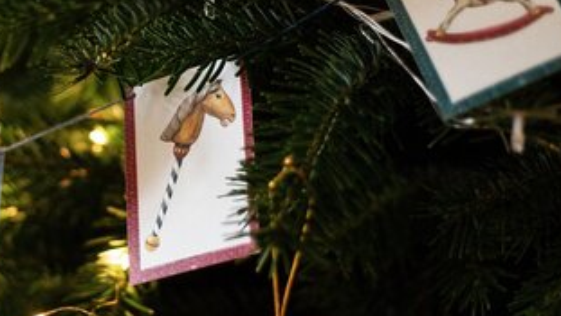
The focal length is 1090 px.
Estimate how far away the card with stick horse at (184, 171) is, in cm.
51.0
